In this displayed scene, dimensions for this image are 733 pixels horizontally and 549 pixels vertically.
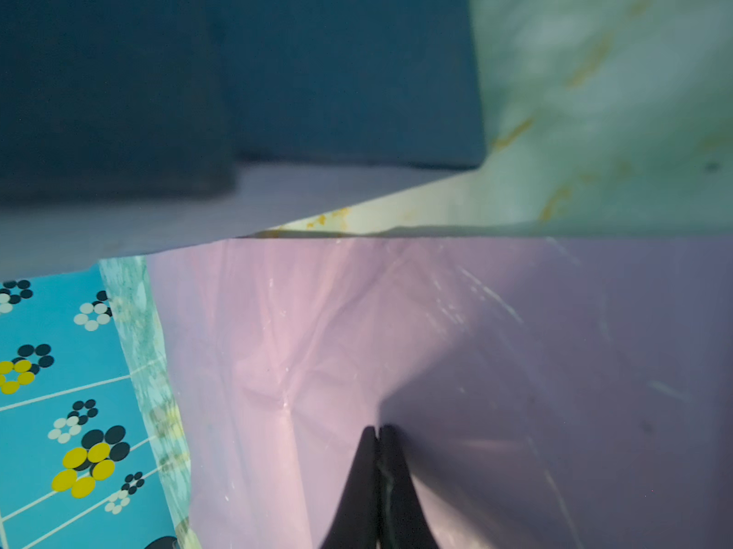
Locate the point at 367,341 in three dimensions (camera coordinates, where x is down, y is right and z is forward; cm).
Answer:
(1.9, 0.1, 9.3)

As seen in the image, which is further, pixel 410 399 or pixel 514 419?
pixel 410 399

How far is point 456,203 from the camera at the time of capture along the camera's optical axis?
0.065m

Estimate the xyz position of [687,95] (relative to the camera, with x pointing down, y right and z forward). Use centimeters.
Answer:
(-2.3, 4.3, 3.9)

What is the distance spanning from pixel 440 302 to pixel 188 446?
34.3 centimetres

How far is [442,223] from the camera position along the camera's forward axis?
6.8cm

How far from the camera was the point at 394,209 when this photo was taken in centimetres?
7.6

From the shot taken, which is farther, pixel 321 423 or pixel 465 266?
pixel 321 423

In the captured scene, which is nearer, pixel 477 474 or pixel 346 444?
pixel 477 474

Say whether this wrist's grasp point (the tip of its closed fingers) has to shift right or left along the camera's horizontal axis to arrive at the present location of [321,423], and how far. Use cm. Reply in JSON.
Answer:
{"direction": "left", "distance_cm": 2.0}

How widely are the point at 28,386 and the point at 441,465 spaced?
27.48 inches

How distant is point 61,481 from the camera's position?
0.513m

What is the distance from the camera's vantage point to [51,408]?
1.697 ft

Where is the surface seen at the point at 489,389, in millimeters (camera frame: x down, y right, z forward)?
(24, 28, 68)

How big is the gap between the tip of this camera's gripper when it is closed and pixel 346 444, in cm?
2.2

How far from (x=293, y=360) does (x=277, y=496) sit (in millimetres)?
89

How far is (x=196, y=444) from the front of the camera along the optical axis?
0.915 ft

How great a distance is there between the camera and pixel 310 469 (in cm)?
13.6

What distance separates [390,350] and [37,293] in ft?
2.290

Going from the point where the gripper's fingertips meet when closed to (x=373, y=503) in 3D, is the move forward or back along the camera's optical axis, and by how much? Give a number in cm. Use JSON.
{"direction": "back", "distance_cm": 2.8}

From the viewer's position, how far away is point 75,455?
527mm

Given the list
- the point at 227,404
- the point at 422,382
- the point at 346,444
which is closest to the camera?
the point at 422,382

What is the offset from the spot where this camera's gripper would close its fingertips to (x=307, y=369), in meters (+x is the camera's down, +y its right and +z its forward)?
(-0.014, -0.025, 0.023)

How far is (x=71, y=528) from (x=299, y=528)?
614 millimetres

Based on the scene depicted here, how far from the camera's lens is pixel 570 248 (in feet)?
0.171

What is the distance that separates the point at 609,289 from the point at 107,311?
736 millimetres

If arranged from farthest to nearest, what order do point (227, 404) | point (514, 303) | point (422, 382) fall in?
1. point (227, 404)
2. point (422, 382)
3. point (514, 303)
